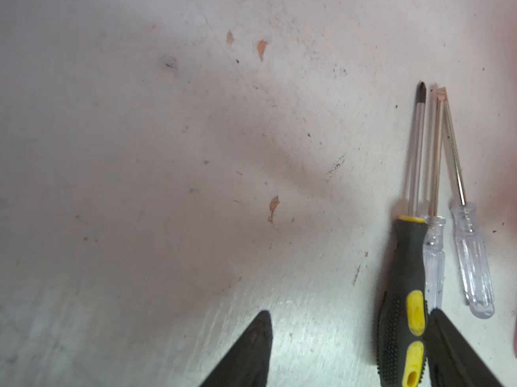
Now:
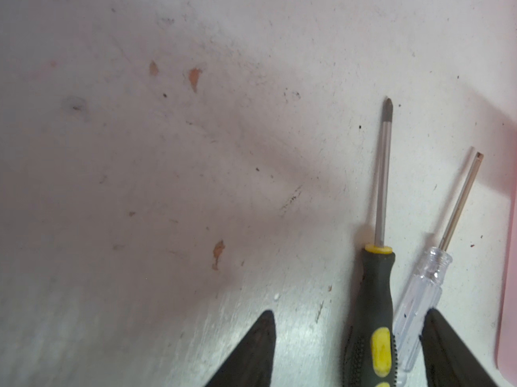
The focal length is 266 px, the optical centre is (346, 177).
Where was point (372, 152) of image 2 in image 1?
[407, 131]
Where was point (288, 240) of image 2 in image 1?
[332, 204]
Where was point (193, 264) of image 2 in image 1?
[252, 214]
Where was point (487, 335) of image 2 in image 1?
[507, 323]
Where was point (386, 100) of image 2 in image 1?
[420, 84]
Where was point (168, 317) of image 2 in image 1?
[230, 260]
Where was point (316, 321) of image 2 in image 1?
[353, 284]
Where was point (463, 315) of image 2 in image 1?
[485, 298]
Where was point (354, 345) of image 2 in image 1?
[389, 307]
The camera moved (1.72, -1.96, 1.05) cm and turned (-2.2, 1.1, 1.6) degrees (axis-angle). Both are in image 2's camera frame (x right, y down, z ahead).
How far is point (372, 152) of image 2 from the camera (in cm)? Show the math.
In image 1: (407, 131)
Lens distortion: small
Corrected for the turn = (407, 131) rotated by (2.2, -1.1, -1.6) degrees = (401, 119)
Disparity in y = 119 - 152 = -33 px
Pixels from centre = 119 - 177 = -58 px
Depth = (focal length * move down - pixels from centre * move ahead) / disparity = (266 * (-1.96) - (-58) * 1.05) / (-33) = (-521.36 - (-60.9)) / (-33) = -460.46 / (-33) = 14.0 cm
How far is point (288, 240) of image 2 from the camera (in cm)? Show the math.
In image 1: (332, 204)
Lens distortion: small
Corrected for the turn = (332, 204) rotated by (2.2, -1.1, -1.6) degrees = (328, 194)
Disparity in y = 194 - 240 = -46 px
Pixels from centre = 194 - 177 = 17 px
Depth = (focal length * move down - pixels from centre * move ahead) / disparity = (266 * (-1.96) - 17 * 1.05) / (-46) = (-521.36 - 17.85) / (-46) = -539.21 / (-46) = 11.7 cm
